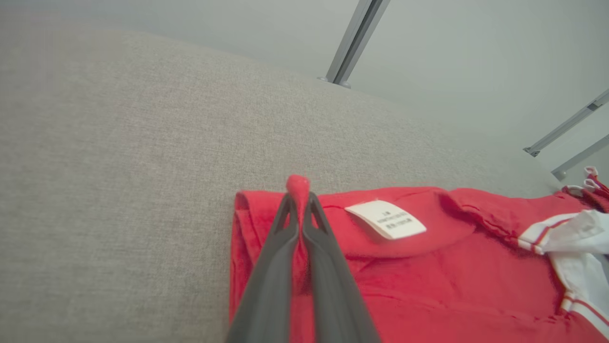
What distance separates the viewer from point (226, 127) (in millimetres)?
191

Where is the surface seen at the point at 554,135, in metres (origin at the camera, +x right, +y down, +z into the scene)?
(1.057, -0.200, 0.931)

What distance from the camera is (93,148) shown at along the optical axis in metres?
0.140

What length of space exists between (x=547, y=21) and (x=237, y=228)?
3.178 feet

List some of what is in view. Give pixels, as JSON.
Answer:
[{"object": "white care label", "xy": [385, 219]}]

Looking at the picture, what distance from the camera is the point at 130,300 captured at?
0.338ft

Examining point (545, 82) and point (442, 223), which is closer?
point (442, 223)

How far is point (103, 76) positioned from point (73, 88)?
2.6cm

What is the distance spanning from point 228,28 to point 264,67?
32.9 cm

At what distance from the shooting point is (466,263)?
0.185 metres

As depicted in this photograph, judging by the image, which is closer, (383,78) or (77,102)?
(77,102)

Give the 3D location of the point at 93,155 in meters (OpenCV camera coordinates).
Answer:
(-0.129, -0.016, 0.138)

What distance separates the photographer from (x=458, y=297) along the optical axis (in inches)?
6.40

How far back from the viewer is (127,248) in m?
0.115

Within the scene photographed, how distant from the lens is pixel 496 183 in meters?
0.314

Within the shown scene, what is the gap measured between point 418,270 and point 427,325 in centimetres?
3.6

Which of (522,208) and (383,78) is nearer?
(522,208)

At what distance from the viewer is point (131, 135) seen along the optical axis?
15.6cm
